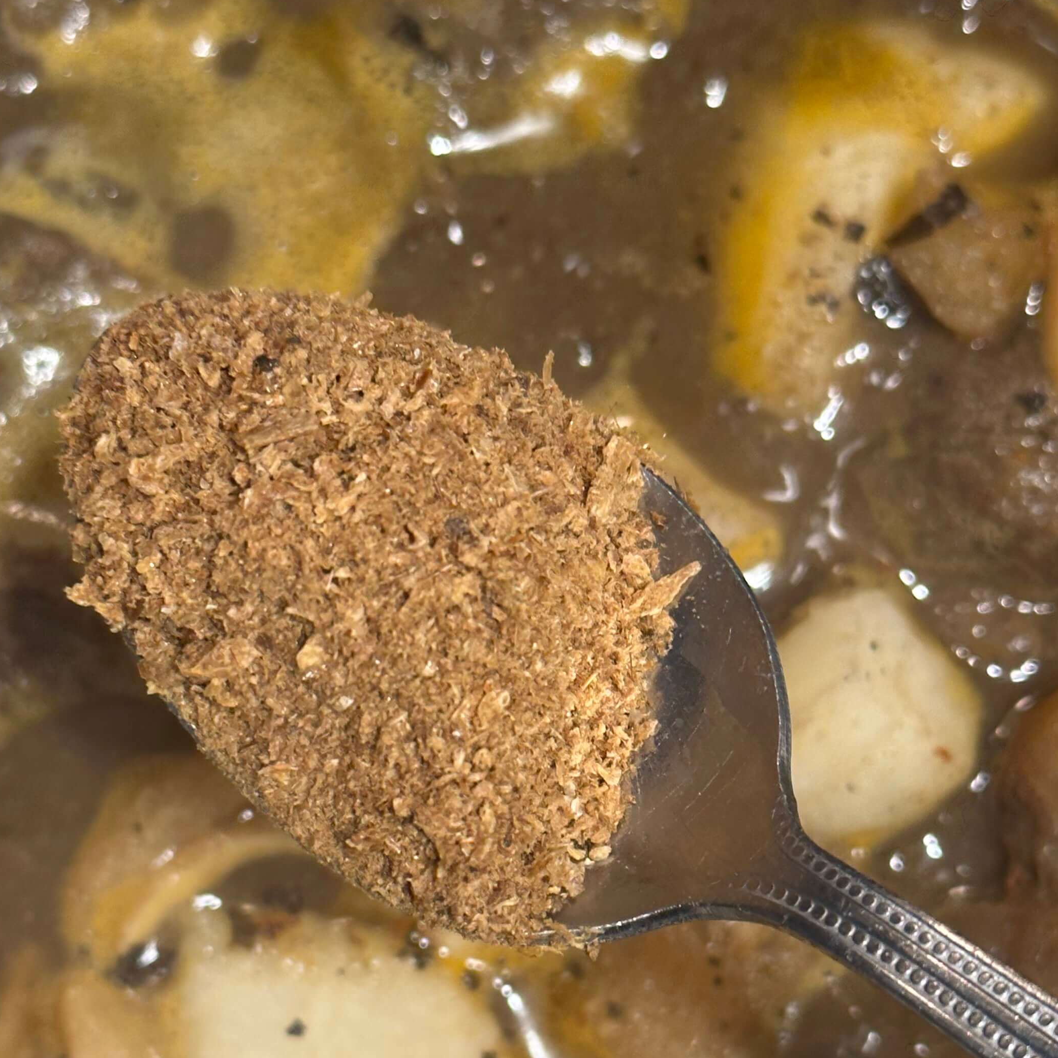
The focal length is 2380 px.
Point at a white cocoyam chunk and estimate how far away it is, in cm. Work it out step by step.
Pixel: (845, 190)
Edge pixels: (730, 379), (939, 39)
Size in the image = √((939 − 730)² + (379 − 39)²) = 399 px
Real size ≈ 4.2 cm
Distance = focal length × real size ÷ size in the image = 2380 × 4.2 ÷ 399 = 25.1 cm
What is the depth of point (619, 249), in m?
0.253
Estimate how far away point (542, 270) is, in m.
0.253
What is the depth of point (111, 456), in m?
0.212
